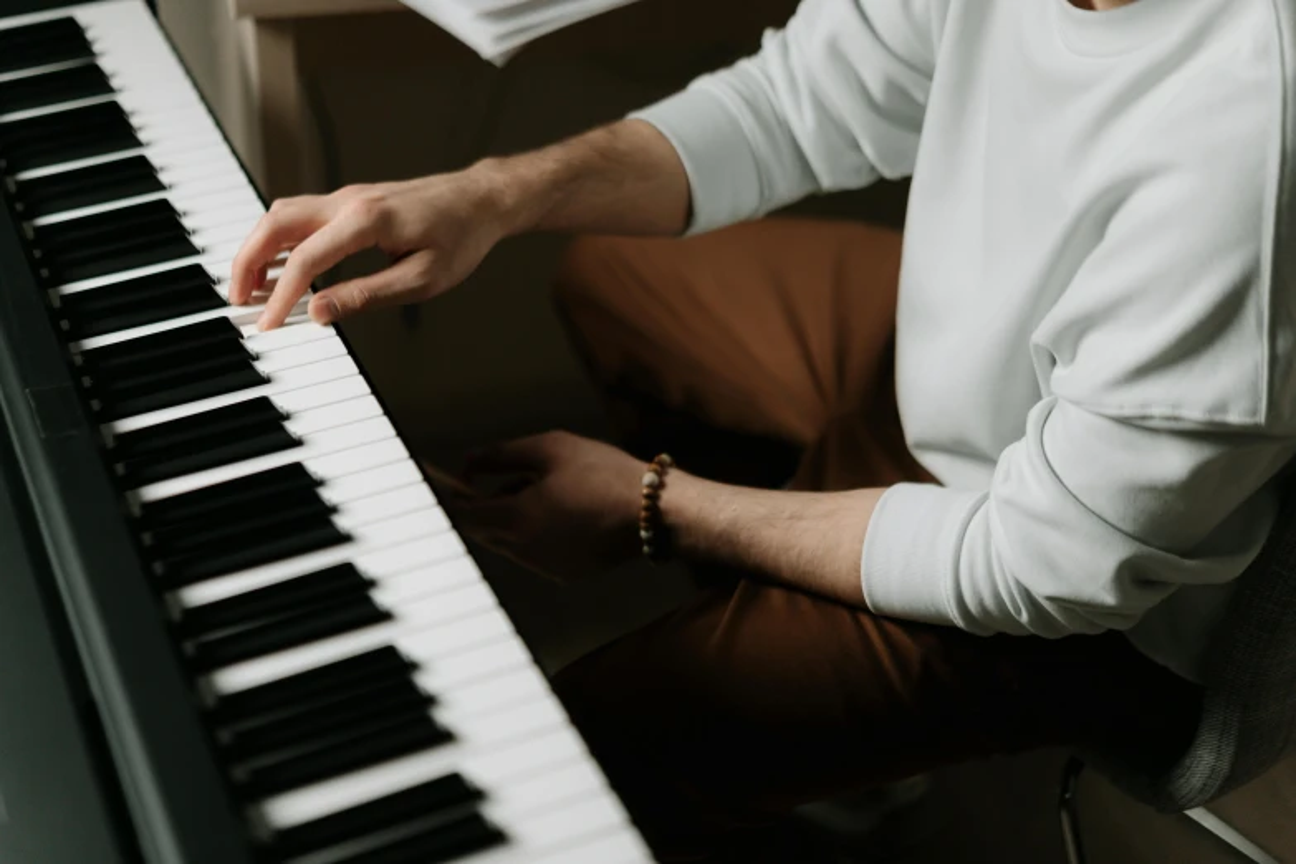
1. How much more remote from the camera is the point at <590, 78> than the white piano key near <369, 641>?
approximately 62 centimeters
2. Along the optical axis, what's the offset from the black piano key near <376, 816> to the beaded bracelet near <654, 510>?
approximately 36 centimeters
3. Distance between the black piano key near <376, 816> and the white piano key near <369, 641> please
approximately 10 centimeters
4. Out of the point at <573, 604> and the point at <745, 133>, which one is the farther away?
the point at <573, 604>
